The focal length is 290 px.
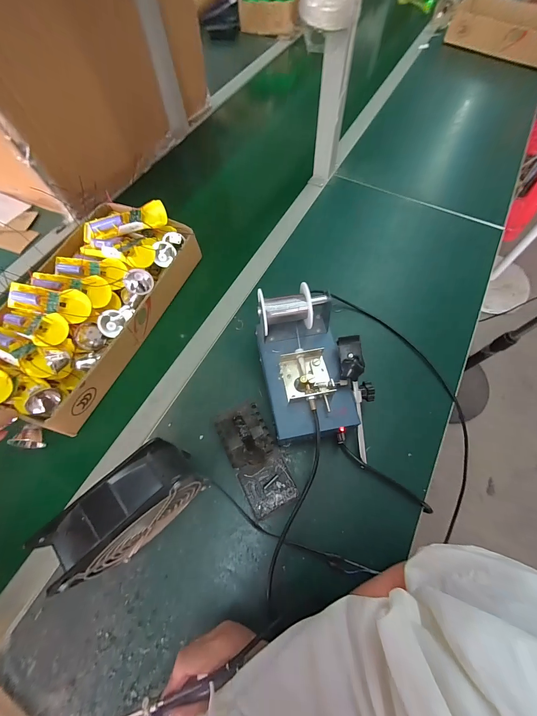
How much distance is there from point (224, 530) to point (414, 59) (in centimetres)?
120.5

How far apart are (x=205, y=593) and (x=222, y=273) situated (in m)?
0.55

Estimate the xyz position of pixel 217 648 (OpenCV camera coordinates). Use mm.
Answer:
(-50, 282, 280)

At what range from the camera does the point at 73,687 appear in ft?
1.00

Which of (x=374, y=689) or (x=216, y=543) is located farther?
(x=216, y=543)

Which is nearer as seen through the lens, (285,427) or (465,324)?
(285,427)

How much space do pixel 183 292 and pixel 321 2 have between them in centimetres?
46.8

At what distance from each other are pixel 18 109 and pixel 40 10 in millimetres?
153

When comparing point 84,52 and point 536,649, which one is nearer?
point 536,649

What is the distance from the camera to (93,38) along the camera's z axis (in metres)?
0.52

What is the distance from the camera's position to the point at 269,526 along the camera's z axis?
38.2 centimetres

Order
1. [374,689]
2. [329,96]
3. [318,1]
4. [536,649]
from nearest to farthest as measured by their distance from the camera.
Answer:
1. [536,649]
2. [374,689]
3. [318,1]
4. [329,96]

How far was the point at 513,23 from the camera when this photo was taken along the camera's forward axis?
68.3 cm

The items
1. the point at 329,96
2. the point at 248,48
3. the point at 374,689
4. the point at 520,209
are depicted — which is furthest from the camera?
the point at 520,209

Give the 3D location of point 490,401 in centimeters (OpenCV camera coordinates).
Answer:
(85.8, 16.7, 111.5)

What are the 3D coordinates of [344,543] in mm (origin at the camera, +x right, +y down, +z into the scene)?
(98, 239, 371)

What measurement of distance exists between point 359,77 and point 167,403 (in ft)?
5.80

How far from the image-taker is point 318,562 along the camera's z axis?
1.184ft

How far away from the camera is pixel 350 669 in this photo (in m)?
0.19

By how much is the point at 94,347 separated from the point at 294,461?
355 mm

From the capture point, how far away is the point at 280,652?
0.24m

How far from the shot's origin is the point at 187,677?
0.883 ft

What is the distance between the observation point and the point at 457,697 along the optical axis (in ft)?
0.47
